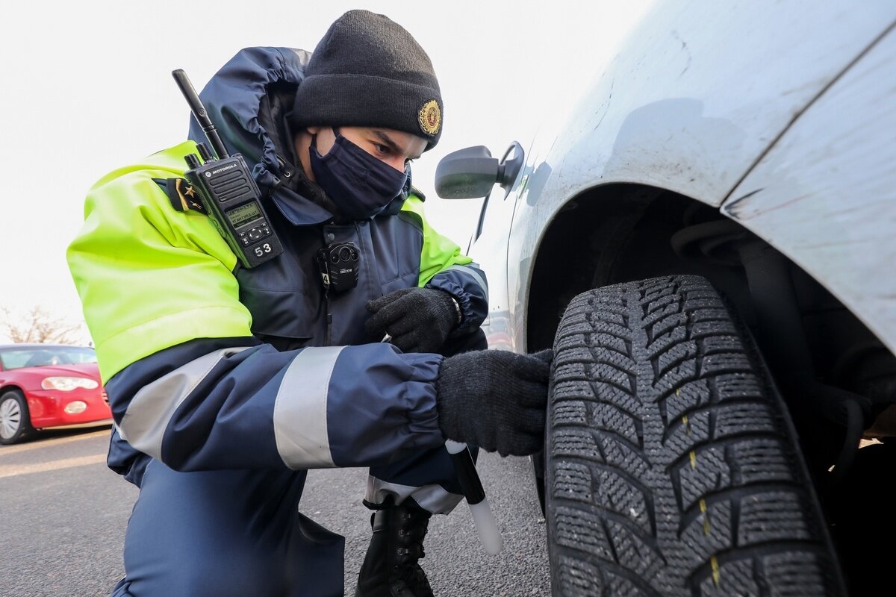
**Question:** What distance is the black glove at pixel column 494, row 399 from the camera at? Answer in centimetres. A rough figure will do.
**Answer:** 64 cm.

**Question:** How much more depth does the navy face mask at pixel column 355, row 179 have than the grey reflective band on sleeve at pixel column 164, row 402? Answer in centimetres. A rough figure will do.
**Answer:** 32 cm.

**Question:** Distance of the spot at column 764, row 497 from the lens? Answer in centimetres. A rough figure will do.
**Answer:** 47 cm.

**Question:** What's the range from the camera to the two-way radio? Answer in centimetres. A rough figure will do.
**Answer:** 81 cm.

**Question:** does the officer's left glove at pixel column 414, row 319 exceed 50 cm in distance from the camera
**Answer:** Yes.

